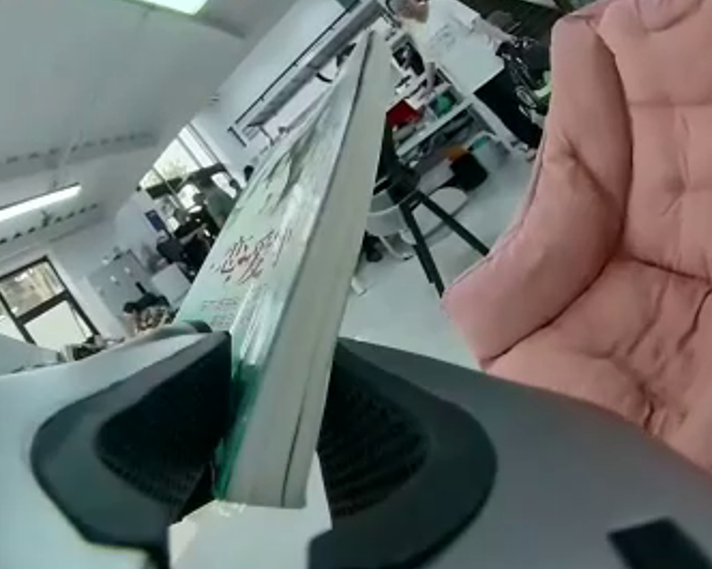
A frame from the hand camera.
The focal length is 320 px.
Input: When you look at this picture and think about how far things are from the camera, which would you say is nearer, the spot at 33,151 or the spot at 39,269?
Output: the spot at 33,151
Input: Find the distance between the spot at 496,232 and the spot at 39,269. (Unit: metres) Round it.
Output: 5.4 meters
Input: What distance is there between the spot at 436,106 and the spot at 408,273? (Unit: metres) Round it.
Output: 1.5 meters
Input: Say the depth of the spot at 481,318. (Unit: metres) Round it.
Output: 0.7 meters
